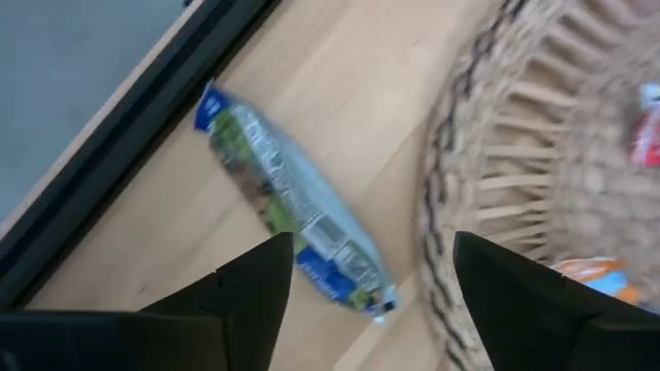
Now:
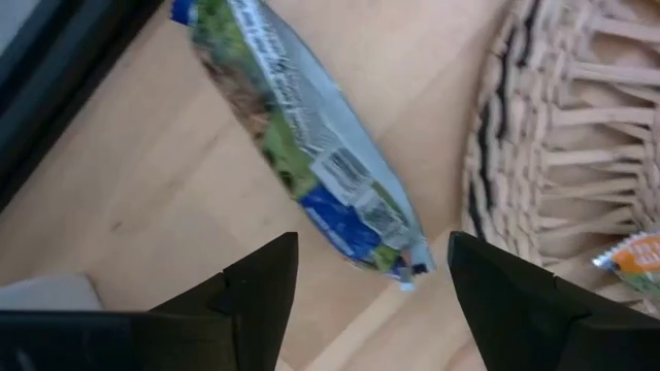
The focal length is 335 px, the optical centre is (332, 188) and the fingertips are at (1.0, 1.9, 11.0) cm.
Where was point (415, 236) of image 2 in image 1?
[384, 280]
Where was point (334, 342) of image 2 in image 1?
out of view
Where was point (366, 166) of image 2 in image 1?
[344, 228]
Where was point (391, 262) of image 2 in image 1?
[366, 302]
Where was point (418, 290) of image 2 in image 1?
[392, 324]
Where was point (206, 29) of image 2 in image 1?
[222, 139]
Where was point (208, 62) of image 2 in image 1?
[224, 163]
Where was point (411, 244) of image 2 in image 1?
[382, 287]
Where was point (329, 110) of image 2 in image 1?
[314, 188]
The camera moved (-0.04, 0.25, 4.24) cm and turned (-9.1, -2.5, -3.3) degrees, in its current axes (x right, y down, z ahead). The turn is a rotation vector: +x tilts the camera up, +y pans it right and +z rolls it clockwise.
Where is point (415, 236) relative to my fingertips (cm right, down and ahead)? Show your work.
Match in image 1: (384, 280)
Lens distortion: small
With the camera's turn undone = (384, 280) rotated by (9.1, 2.5, 3.3) degrees = (393, 228)
Disparity in x = 393 - 415 = -22 px
Pixels from centre = 393 - 332 = 61 px
Depth = (focal length * move right - pixels from centre * move ahead) / disparity = (335 * (-0.04) - 61 * 4.24) / (-22) = (-13.4 - 258.64) / (-22) = -272.04 / (-22) = 12.4 cm
Right of the camera = (x - centre x) * depth / focal length = (415 - 332) * 12.4 / 335 = 3.1 cm
Down from the camera = (y - centre y) * depth / focal length = (236 - 188) * 12.4 / 335 = 1.8 cm
From the fingertips = (right, down, depth) - fingertips = (3.1, 1.8, 12.4) - (1.0, 1.9, 11.0) = (2.1, -0.1, 1.4) cm
Would closing now pinch that exact spot? maybe
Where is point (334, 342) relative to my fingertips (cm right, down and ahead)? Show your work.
Match in image 1: out of view, so can't triangulate
Estimated depth ≈ 14.6 cm
Right of the camera = (x - centre x) * depth / focal length = (334 - 332) * 14.6 / 335 = 0.1 cm
Down from the camera = (y - centre y) * depth / focal length = (342 - 188) * 14.6 / 335 = 6.7 cm
From the fingertips = (right, down, depth) - fingertips = (0.1, 6.7, 14.6) - (1.0, 1.9, 11.0) = (-0.9, 4.8, 3.6) cm
Would closing now pinch that exact spot? no
